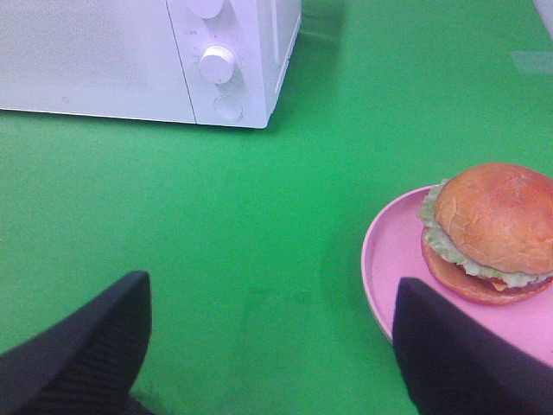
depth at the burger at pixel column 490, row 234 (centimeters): 31
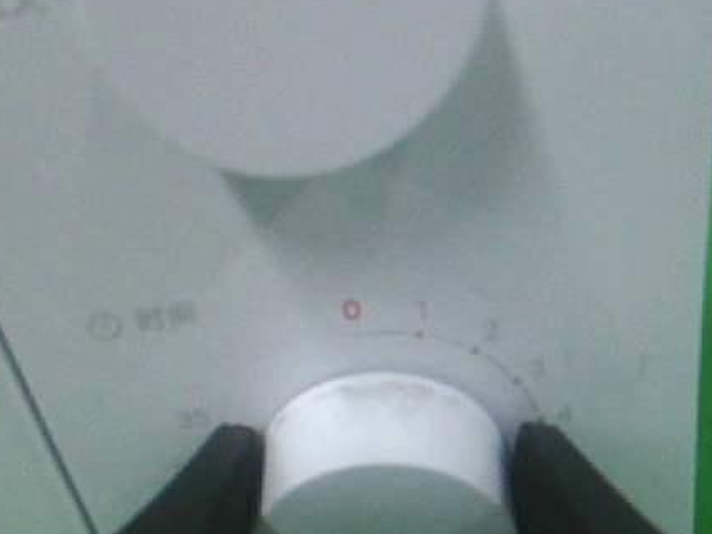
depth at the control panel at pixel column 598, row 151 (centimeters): 10
